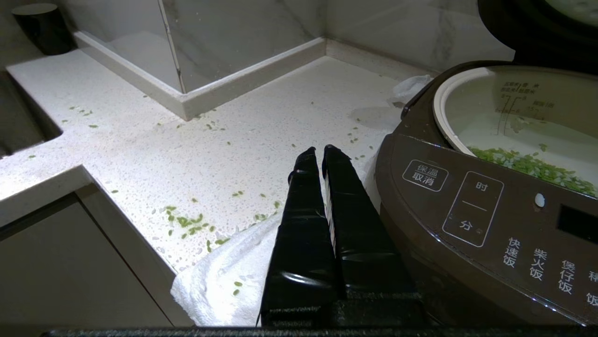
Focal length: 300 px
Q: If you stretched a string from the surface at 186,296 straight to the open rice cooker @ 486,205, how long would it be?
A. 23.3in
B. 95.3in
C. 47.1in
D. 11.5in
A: D
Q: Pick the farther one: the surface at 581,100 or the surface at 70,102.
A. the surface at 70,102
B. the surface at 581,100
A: A
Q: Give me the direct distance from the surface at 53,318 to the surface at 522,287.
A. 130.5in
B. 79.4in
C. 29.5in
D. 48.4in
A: C
